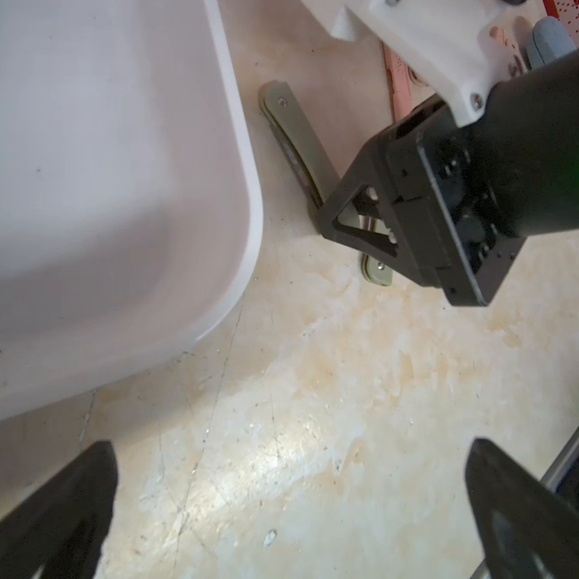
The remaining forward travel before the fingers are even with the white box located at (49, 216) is 8.0 centimeters.
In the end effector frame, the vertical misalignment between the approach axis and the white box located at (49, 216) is 3.4 centimeters up.
